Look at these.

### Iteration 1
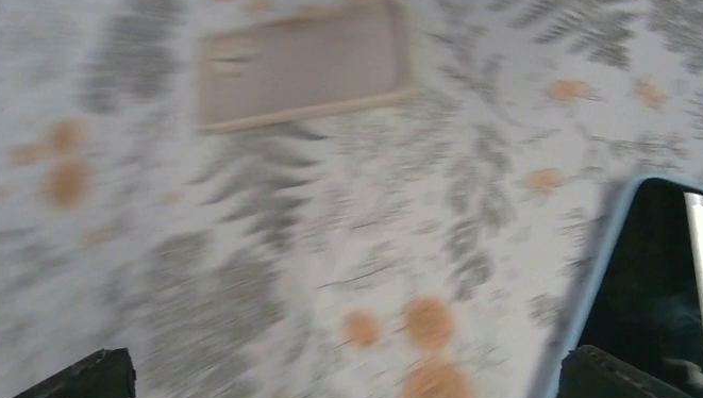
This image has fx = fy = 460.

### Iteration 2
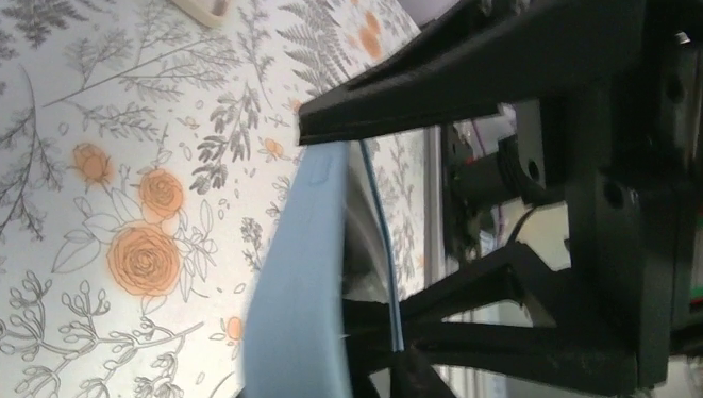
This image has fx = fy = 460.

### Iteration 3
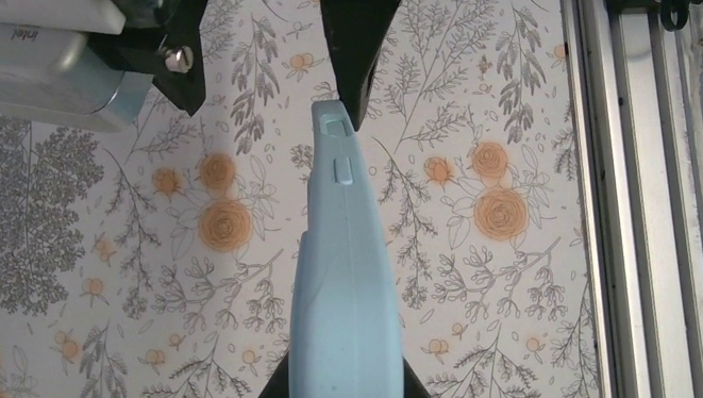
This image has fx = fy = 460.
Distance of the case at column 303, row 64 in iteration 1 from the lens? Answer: It's about 0.325 m away.
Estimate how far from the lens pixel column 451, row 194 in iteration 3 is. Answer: 0.345 m, roughly.

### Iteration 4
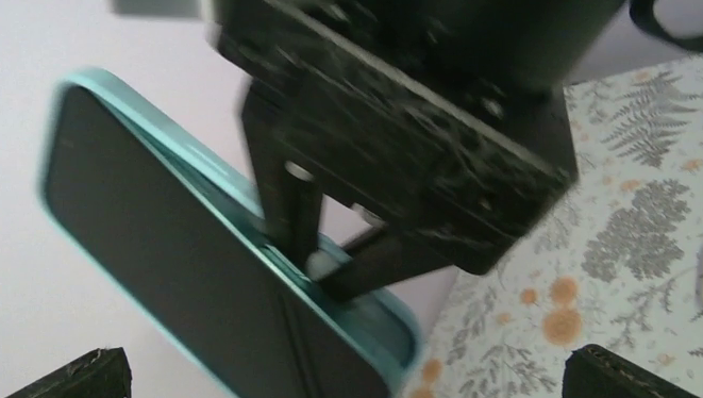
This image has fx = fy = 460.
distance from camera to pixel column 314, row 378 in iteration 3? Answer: Roughly 0.062 m.
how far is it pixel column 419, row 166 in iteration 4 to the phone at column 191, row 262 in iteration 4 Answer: It's about 0.103 m.
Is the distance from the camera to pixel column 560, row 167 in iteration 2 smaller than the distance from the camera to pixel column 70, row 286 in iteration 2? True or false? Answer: true
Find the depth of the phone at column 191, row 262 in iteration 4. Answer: Looks like 0.152 m.
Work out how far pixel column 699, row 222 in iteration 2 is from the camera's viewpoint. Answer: Estimated at 0.120 m.
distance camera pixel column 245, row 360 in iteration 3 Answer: I'd estimate 0.325 m.
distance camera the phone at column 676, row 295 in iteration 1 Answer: Somewhere near 0.237 m.
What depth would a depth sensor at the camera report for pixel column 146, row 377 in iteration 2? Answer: I'd estimate 0.216 m.
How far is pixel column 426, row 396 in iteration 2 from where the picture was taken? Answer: That's 0.068 m.
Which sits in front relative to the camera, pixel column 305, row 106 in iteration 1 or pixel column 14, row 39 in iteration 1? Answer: It's pixel column 305, row 106 in iteration 1.
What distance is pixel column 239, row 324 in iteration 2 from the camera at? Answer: I'd estimate 0.268 m.
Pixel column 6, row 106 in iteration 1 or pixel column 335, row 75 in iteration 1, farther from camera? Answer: Pixel column 6, row 106 in iteration 1 is the more distant one.
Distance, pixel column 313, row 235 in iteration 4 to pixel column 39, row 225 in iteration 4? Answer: Around 0.329 m, point to point.
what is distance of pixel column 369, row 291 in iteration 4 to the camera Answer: 0.136 m.
